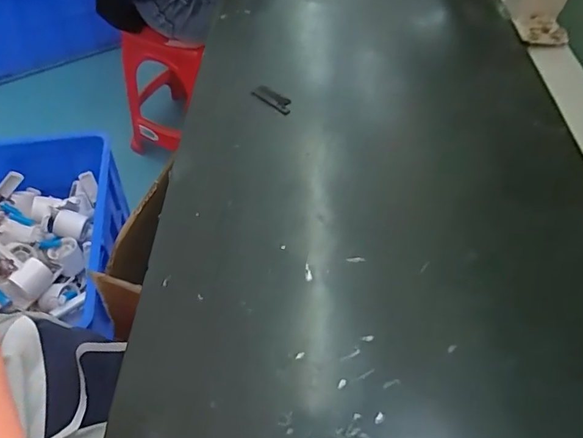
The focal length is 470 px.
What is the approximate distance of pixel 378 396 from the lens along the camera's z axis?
26.0 cm

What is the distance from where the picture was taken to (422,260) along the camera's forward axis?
31.6 cm

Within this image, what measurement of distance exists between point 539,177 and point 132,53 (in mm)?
1136

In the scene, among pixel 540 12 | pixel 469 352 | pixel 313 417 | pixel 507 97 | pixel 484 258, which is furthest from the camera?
pixel 540 12

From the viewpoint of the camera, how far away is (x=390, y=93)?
44.3 cm

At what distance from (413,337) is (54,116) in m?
1.99

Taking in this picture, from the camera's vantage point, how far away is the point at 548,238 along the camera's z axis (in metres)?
0.33

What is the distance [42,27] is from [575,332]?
76.74 inches

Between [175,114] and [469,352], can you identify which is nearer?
[469,352]

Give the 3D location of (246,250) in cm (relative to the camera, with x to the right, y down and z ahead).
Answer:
(-3.1, 2.1, 31.8)

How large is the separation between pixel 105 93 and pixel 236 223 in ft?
5.58

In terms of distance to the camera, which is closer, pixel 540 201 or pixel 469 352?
pixel 469 352

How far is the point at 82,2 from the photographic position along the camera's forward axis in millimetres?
1615

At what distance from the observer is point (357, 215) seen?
0.33 meters

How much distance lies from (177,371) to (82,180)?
0.92 metres

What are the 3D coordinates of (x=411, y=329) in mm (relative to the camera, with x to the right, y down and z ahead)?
(67, 63, 285)

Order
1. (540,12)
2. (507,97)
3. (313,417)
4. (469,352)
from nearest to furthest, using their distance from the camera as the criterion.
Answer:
(313,417), (469,352), (507,97), (540,12)

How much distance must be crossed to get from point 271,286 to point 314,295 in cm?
2.7

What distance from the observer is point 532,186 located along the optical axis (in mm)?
354

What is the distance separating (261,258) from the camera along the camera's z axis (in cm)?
31.4

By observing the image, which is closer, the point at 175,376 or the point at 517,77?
the point at 175,376

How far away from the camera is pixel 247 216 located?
0.34 meters

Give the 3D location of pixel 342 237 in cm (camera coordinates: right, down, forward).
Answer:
(3.2, 1.2, 32.0)
